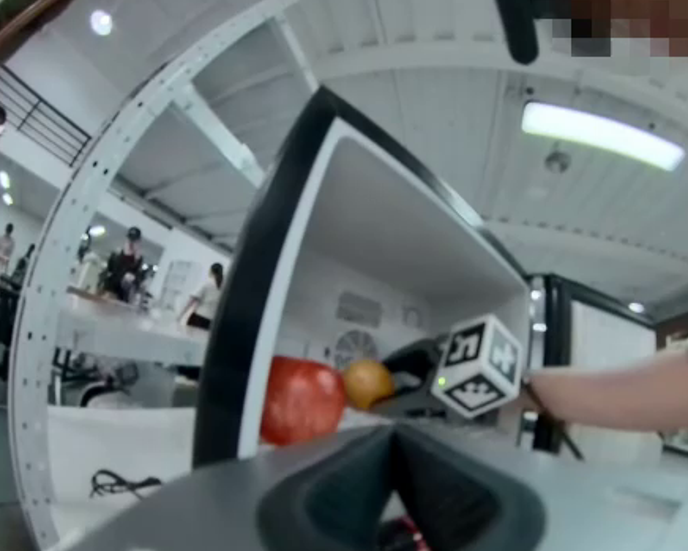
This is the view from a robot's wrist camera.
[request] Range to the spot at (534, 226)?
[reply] Roughly 230.7 cm from the viewpoint.
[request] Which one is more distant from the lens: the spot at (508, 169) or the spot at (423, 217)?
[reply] That would be the spot at (508, 169).
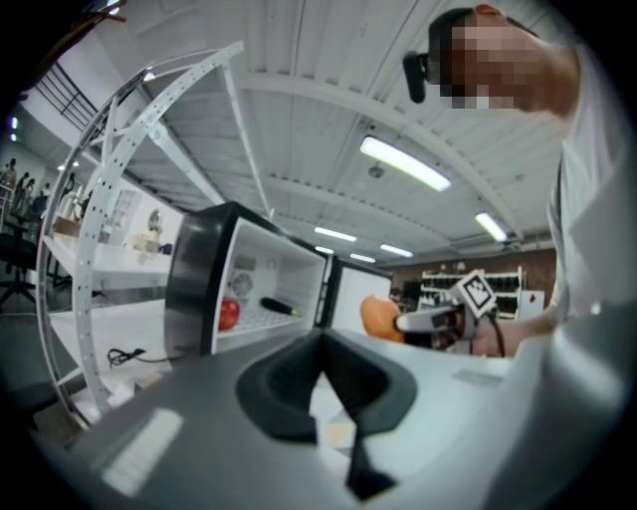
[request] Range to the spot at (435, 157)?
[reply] Roughly 146.0 cm from the viewpoint.
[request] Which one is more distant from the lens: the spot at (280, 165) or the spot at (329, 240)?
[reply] That would be the spot at (329, 240).
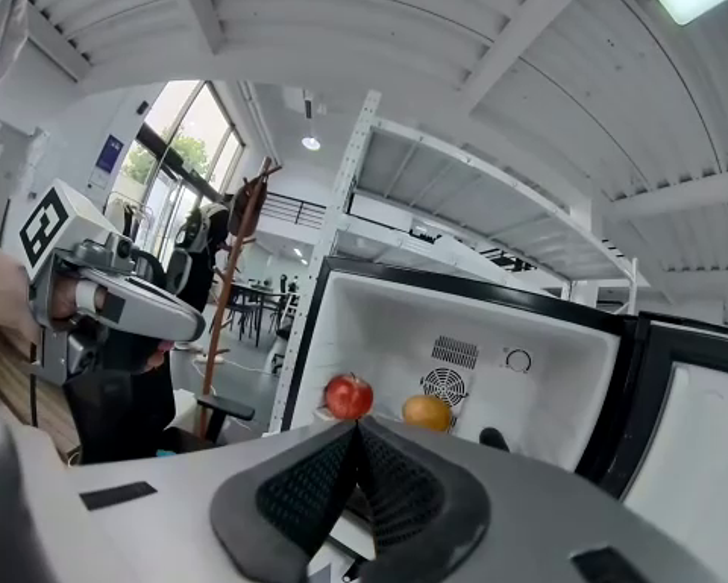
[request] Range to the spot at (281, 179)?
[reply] Roughly 619.8 cm from the viewpoint.
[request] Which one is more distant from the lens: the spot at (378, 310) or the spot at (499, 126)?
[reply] That would be the spot at (499, 126).
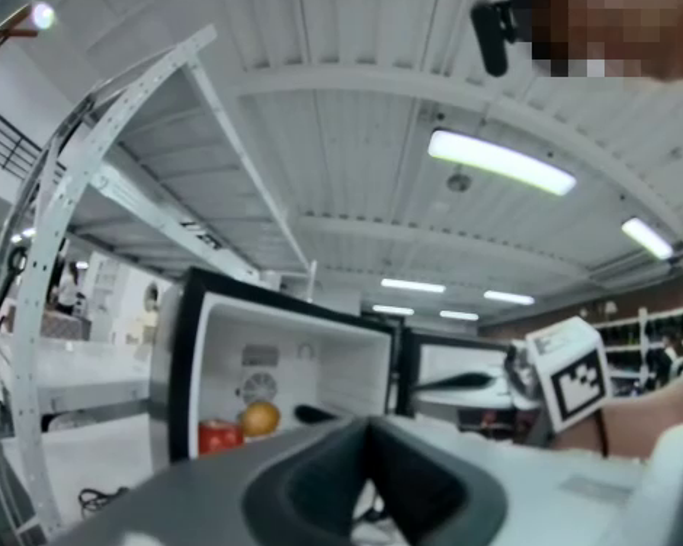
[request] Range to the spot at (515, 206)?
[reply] Roughly 208.3 cm from the viewpoint.
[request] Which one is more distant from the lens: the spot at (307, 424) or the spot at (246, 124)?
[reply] That would be the spot at (246, 124).
